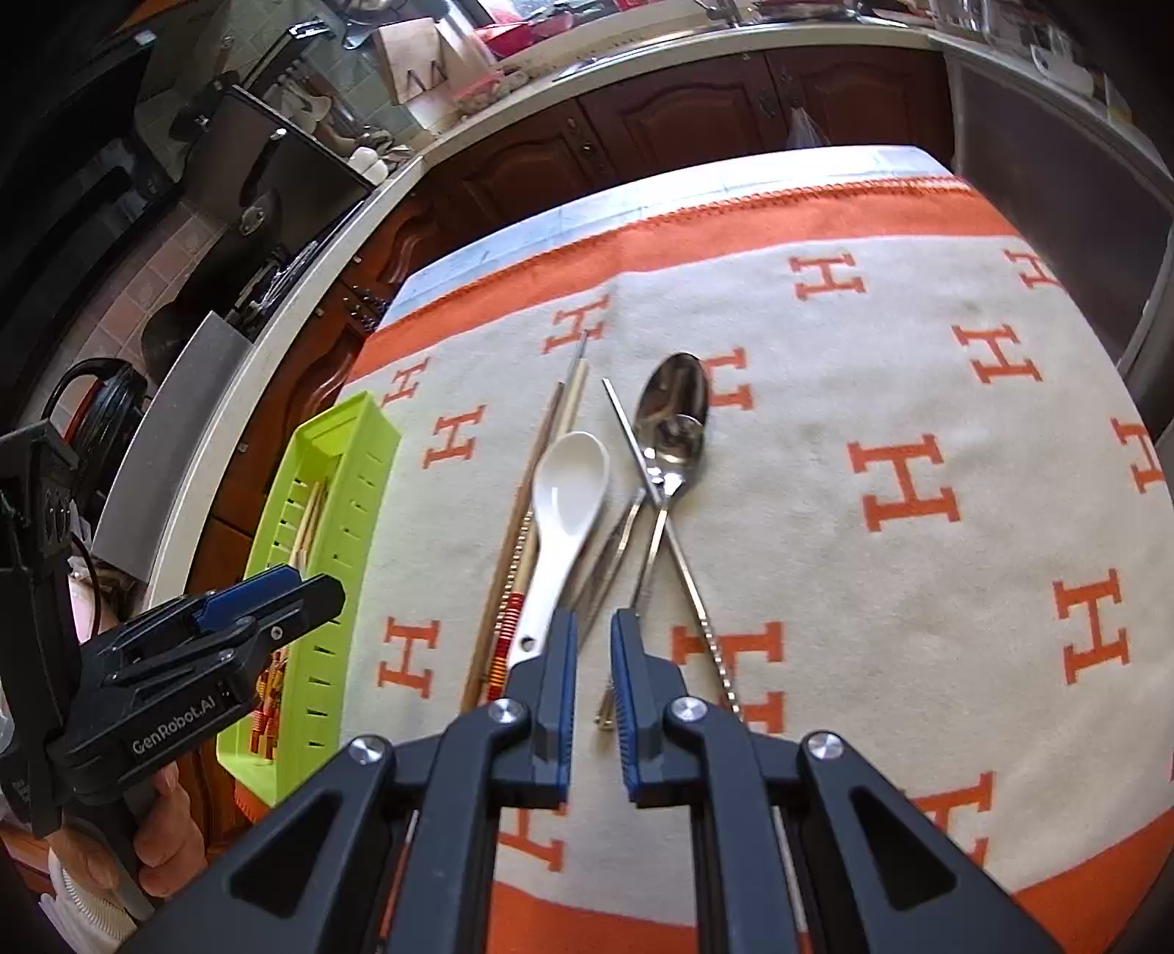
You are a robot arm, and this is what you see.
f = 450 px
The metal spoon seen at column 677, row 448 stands 1.9 cm high.
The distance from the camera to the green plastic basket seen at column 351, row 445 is 27.6 cm.
